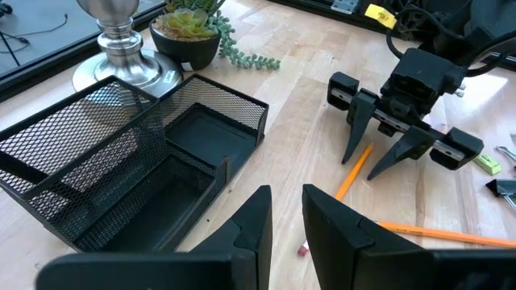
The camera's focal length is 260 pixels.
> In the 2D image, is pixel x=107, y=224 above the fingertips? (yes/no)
No.
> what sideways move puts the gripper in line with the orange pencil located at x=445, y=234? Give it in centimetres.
The side-to-side move that centers the gripper on the orange pencil located at x=445, y=234 is 18 centimetres right.
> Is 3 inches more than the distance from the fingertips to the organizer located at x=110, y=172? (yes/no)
No
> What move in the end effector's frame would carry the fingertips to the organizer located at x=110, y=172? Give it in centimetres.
In the gripper's frame, the offset from the fingertips to the organizer located at x=110, y=172 is 13 centimetres left, 3 centimetres down and 8 centimetres forward.
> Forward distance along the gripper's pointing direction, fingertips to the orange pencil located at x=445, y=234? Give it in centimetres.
Looking down the gripper's axis, the fingertips are behind the orange pencil located at x=445, y=234 by 12 centimetres.
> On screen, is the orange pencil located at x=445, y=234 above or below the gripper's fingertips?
In the picture, the orange pencil located at x=445, y=234 is below the gripper's fingertips.
